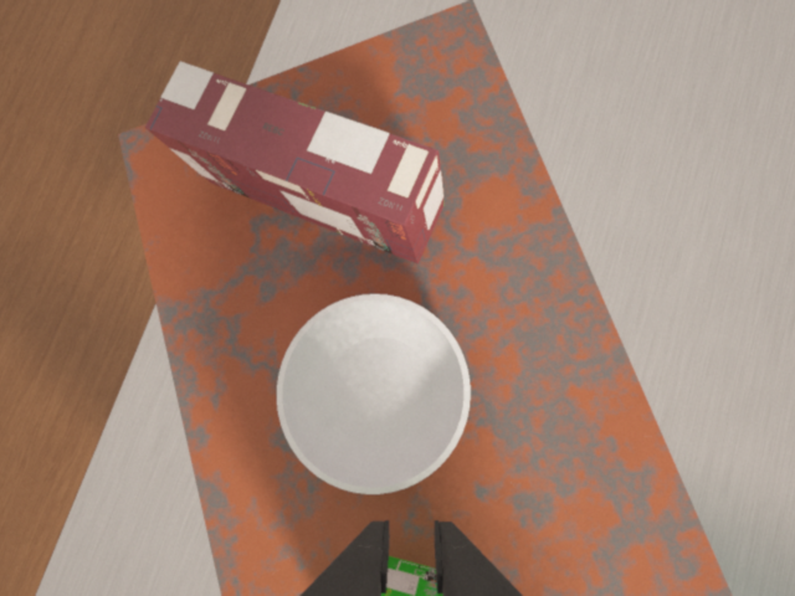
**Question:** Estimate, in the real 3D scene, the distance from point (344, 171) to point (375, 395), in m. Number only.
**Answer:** 0.166

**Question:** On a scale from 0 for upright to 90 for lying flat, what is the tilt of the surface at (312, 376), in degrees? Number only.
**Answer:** 52

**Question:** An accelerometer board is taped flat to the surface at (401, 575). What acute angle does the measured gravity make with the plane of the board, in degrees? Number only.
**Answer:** 0

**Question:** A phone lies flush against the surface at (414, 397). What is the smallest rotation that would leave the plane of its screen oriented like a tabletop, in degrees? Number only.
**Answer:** 0

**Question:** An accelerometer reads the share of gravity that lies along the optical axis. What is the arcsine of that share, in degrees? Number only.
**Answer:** 77

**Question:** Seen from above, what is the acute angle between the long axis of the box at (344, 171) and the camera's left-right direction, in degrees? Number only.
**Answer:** 24

